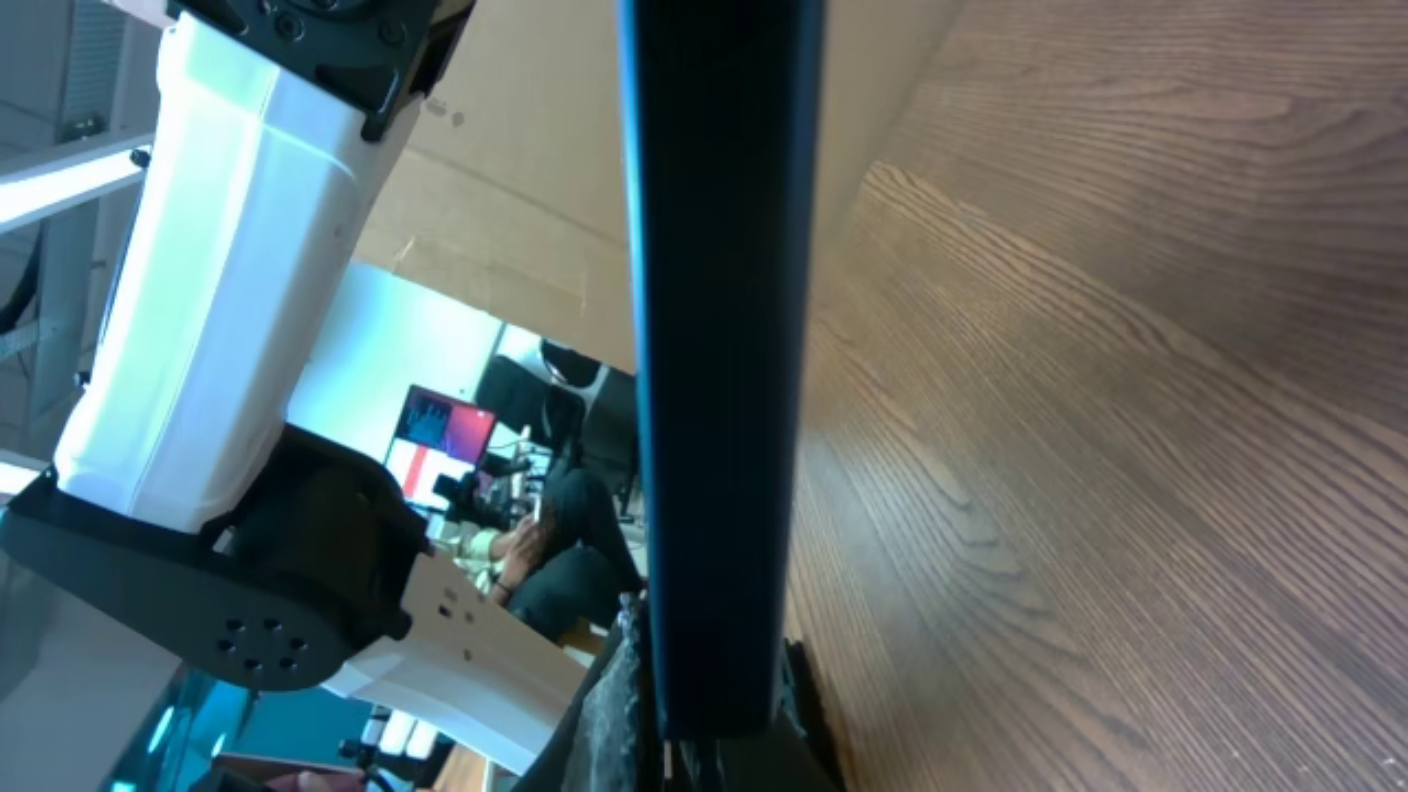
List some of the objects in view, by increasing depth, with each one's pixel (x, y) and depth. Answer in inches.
- cardboard box: [504, 196], 32.9 in
- computer monitor: [436, 434], 113.1 in
- black office chair: [553, 414], 149.6 in

